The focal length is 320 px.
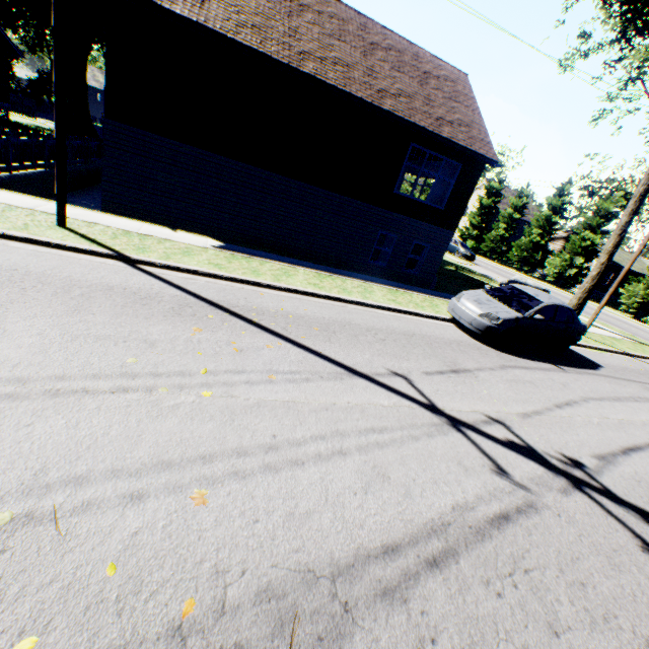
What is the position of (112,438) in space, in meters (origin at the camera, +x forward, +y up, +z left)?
(3.03, -1.07, 1.99)

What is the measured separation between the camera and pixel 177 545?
240cm

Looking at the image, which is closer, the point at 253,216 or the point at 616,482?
the point at 616,482

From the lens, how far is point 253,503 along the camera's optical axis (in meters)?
2.87

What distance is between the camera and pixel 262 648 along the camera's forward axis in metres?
2.03

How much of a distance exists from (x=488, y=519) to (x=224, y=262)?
25.4 feet

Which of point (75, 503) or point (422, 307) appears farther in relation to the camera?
point (422, 307)

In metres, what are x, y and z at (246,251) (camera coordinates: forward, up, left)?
(10.27, 2.30, 2.46)

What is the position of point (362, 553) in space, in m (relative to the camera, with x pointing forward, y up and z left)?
(2.76, -1.94, -0.32)

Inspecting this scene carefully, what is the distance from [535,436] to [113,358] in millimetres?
6508

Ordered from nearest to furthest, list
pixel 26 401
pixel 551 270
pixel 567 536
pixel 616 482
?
pixel 26 401, pixel 567 536, pixel 616 482, pixel 551 270

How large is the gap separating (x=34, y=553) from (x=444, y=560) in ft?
10.3

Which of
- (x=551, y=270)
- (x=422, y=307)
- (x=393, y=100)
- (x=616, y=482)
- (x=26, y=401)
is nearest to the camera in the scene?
(x=26, y=401)

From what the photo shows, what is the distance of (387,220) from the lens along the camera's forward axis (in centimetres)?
1520

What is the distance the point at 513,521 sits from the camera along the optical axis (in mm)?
3582

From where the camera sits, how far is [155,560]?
2.27 metres

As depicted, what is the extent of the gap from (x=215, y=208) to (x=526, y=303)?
11.6 metres

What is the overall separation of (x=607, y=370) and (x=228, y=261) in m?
12.7

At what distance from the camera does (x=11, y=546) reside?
2.11 meters

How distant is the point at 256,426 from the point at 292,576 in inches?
61.9

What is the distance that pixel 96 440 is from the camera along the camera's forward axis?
297 cm

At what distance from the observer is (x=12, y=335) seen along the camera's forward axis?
12.8 feet

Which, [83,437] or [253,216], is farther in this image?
[253,216]
